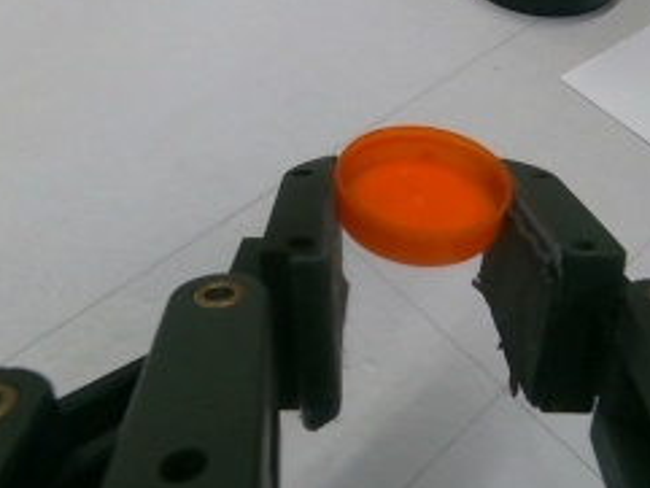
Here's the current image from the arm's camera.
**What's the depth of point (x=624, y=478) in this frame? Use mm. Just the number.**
70

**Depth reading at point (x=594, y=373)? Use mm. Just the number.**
81

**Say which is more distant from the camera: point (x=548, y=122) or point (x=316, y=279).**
point (x=548, y=122)

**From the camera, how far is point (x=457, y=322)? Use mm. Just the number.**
158

